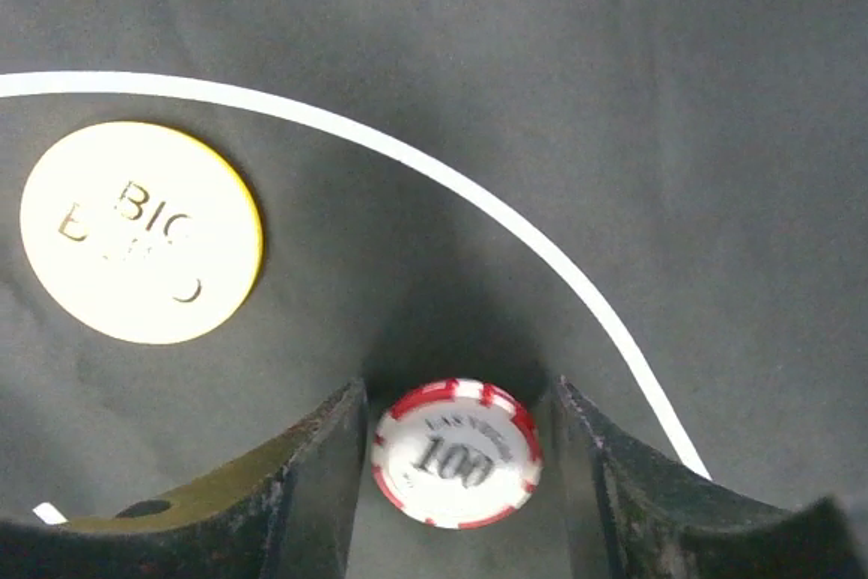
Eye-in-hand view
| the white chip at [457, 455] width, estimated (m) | 0.041 |
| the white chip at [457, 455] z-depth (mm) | 144 |
